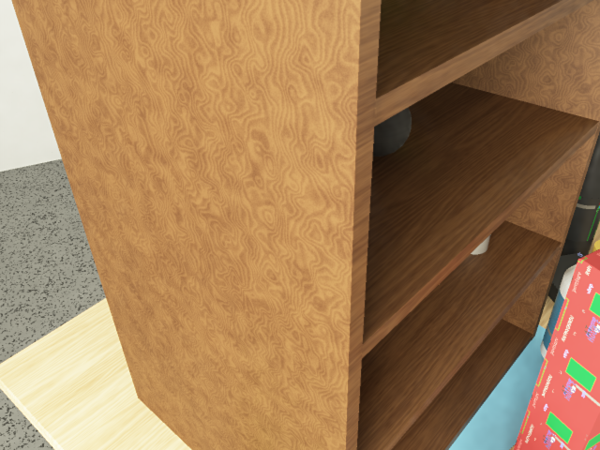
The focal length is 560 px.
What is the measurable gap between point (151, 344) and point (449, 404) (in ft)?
1.10

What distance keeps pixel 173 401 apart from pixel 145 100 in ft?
1.15

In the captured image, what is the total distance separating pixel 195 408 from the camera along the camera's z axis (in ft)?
1.74

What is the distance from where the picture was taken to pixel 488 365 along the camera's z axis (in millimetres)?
669

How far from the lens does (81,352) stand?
0.72 metres

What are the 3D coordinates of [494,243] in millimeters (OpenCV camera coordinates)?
(218, 21, 623)

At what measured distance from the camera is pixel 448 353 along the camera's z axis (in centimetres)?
49.6

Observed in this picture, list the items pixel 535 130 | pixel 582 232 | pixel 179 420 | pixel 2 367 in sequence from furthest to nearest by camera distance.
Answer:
1. pixel 582 232
2. pixel 2 367
3. pixel 179 420
4. pixel 535 130

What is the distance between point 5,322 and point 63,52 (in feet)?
5.79

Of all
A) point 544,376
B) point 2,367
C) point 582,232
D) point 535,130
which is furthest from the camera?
point 582,232

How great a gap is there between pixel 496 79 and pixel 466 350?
0.939 ft

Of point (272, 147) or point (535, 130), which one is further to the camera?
point (535, 130)

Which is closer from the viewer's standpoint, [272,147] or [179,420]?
[272,147]

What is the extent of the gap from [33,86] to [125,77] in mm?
2555

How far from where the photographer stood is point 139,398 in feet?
2.16

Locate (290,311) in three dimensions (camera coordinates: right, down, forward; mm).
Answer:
(-6, 51, 327)

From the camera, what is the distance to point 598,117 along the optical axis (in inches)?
21.00

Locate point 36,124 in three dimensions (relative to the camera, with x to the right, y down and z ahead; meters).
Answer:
(-1.262, -0.482, 2.655)

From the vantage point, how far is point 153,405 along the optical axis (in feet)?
2.06

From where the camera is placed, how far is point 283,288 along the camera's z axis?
1.051 feet

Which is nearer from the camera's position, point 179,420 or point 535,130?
point 535,130

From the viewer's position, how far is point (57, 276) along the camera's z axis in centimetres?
205.5

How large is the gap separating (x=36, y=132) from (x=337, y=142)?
279.0 cm
